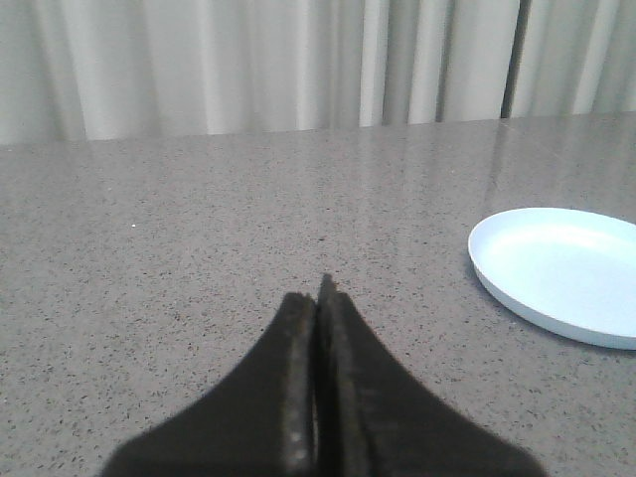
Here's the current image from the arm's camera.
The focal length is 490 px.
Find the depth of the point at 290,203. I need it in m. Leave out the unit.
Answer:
0.537
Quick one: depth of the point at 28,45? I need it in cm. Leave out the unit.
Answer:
67.3
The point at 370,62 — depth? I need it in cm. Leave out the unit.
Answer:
74.6
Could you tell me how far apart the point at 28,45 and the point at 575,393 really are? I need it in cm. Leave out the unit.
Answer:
75.2
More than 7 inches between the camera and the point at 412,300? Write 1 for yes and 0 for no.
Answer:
1
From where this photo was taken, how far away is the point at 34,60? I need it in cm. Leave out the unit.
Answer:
68.4
